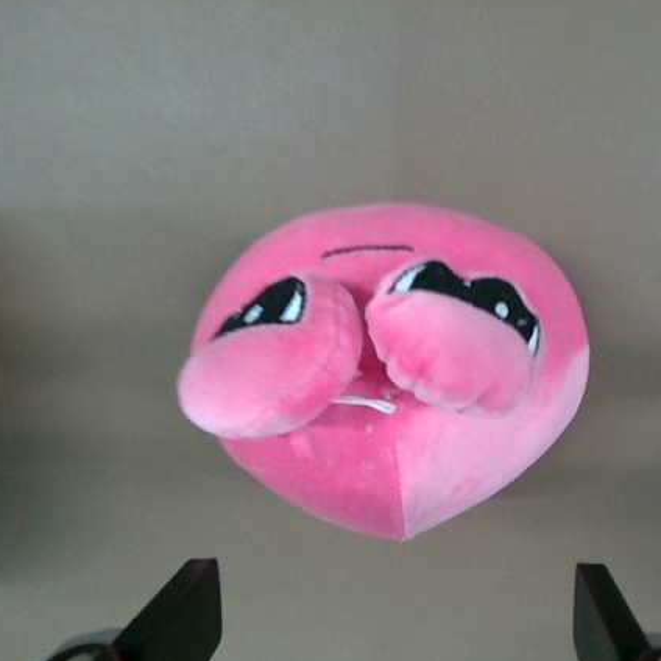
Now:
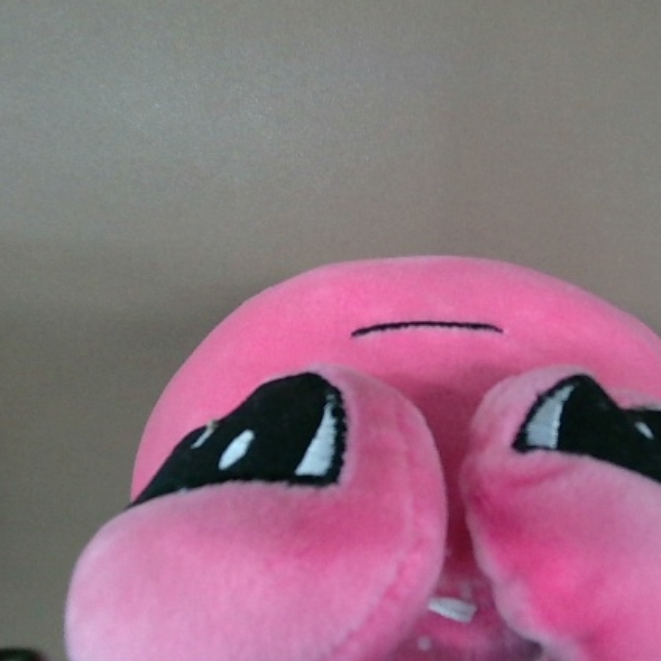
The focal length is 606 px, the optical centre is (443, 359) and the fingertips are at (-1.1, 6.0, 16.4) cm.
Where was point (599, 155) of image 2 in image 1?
[507, 117]
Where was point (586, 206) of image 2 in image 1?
[500, 157]
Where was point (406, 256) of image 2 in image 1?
[358, 205]
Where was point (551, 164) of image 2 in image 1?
[472, 127]
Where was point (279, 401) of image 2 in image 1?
[274, 290]
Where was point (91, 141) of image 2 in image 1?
[134, 130]
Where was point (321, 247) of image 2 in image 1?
[308, 198]
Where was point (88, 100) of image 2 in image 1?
[129, 100]
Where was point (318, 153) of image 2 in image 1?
[302, 129]
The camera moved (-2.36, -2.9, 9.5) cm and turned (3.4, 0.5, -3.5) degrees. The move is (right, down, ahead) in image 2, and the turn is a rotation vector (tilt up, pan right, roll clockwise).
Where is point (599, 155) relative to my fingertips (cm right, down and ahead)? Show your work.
Match in image 1: (507, 117)
Lens distortion: small
Without the rotation = (507, 117) rotated by (-3.4, -0.5, 3.5) degrees = (514, 162)
Shift in x = 514 - 599 = -85 px
Pixels from centre = 514 - 443 = 71 px
Depth = (focal length · move right - pixels from centre · move ahead) / shift = (606 · (-2.36) - 71 · 9.5) / (-85) = (-1430.16 - 674.5) / (-85) = -2104.66 / (-85) = 24.8 cm
Right of the camera = (x - centre x) · depth / focal length = (599 - 443) · 24.8 / 606 = 6.4 cm
Down from the camera = (y - centre y) · depth / focal length = (155 - 359) · 24.8 / 606 = -8.3 cm
Offset = (right, down, depth) - fingertips = (6.4, -8.3, 24.8) - (-1.1, 6.0, 16.4) = (7.5, -14.3, 8.4) cm
Would closing now pinch that exact spot? no
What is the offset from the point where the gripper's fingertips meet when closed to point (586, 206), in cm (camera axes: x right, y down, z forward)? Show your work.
Match in image 1: (500, 157)
Lens distortion: small
Without the rotation = (500, 157) rotated by (-3.4, -0.5, 3.5) degrees = (505, 200)
Shift in x = 505 - 586 = -81 px
Pixels from centre = 505 - 443 = 62 px
Depth = (focal length · move right - pixels from centre · move ahead) / shift = (606 · (-2.36) - 62 · 9.5) / (-81) = (-1430.16 - 589) / (-81) = -2019.16 / (-81) = 24.9 cm
Right of the camera = (x - centre x) · depth / focal length = (586 - 443) · 24.9 / 606 = 5.9 cm
Down from the camera = (y - centre y) · depth / focal length = (206 - 359) · 24.9 / 606 = -6.3 cm
Offset = (right, down, depth) - fingertips = (5.9, -6.3, 24.9) - (-1.1, 6.0, 16.4) = (7.0, -12.3, 8.5) cm
Would closing now pinch that exact spot? no
